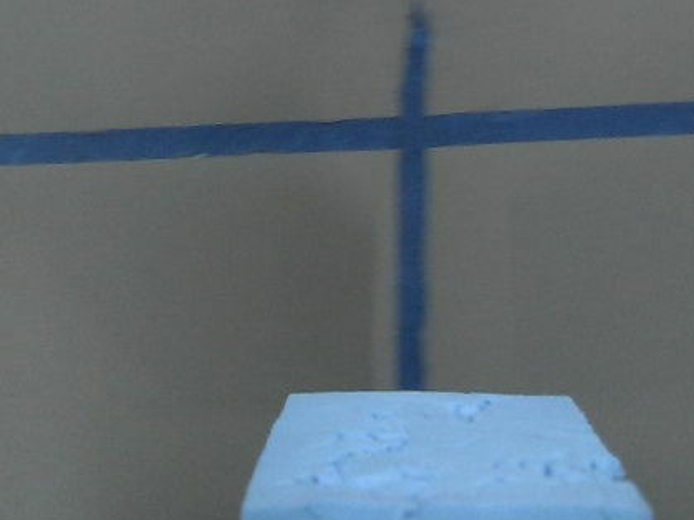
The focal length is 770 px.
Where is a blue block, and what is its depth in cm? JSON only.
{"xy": [365, 472], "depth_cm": 12.9}
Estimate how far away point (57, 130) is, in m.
0.24
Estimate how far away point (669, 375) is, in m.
0.23
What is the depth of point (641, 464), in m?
0.23
